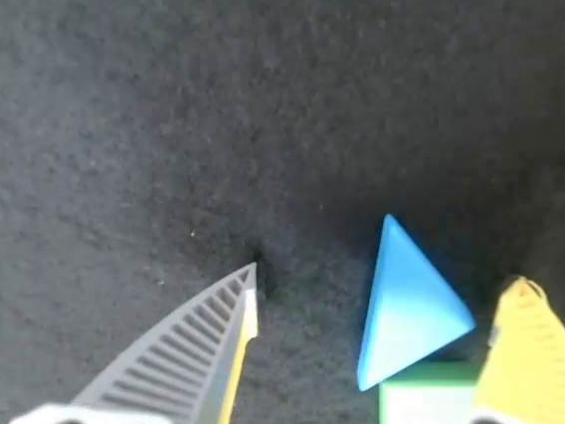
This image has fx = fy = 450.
Seen from the camera, of point (57, 395) and the blue triangle at (410, 308) the further one is point (57, 395).
The depth of point (326, 305) is 11.8 centimetres.
Relative to the camera, point (268, 225) sits at a depth of 10.8 centimetres.
Relative to the camera, point (222, 292) sits at a depth of 10.3 centimetres.
The camera sees point (185, 244) at a depth of 11.1 centimetres.
